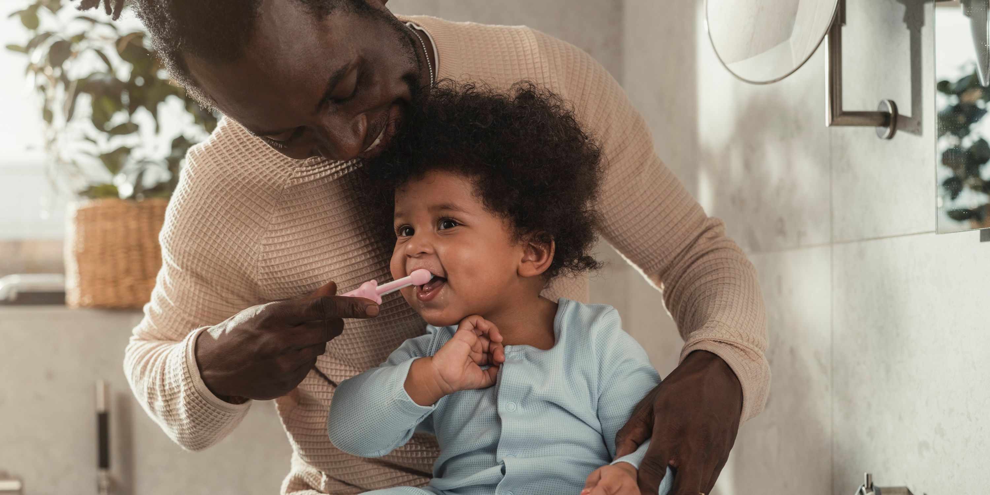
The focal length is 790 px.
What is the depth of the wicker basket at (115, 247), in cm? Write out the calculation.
Edge pixels: (115, 198), (115, 308)
Real size ~ 27.0 cm
Size in the image = 308 - 198 = 110 px
Distance from the camera = focal length * real size / size in the image = 790 * 27.0 / 110 = 193.9 cm
